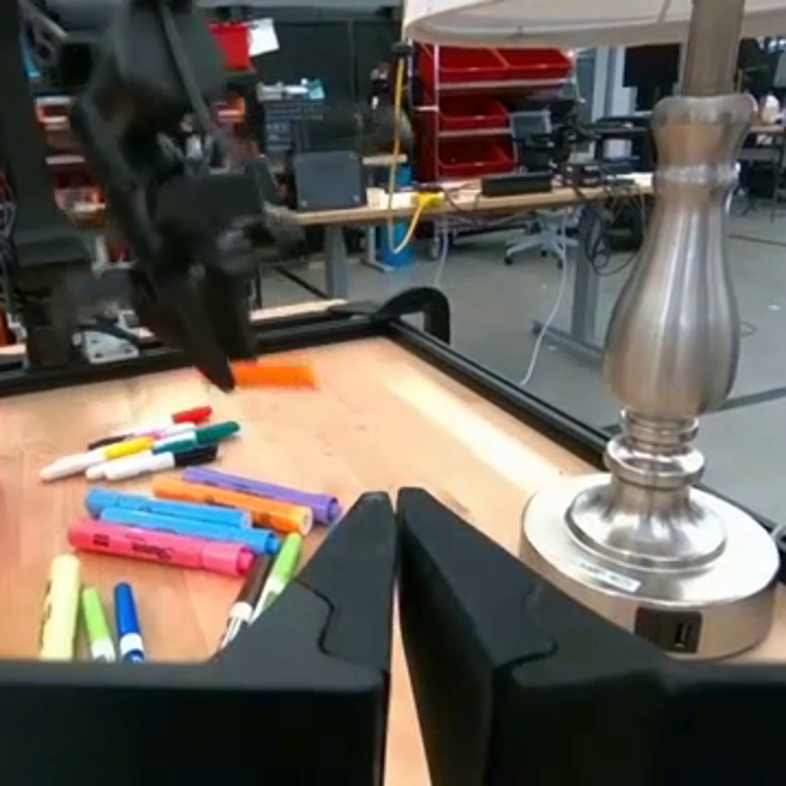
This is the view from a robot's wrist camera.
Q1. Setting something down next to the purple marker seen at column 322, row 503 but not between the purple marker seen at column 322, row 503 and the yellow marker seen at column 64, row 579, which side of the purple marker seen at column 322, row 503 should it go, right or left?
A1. Right.

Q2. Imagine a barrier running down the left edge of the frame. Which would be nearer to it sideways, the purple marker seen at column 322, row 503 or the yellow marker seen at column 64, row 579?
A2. The yellow marker.

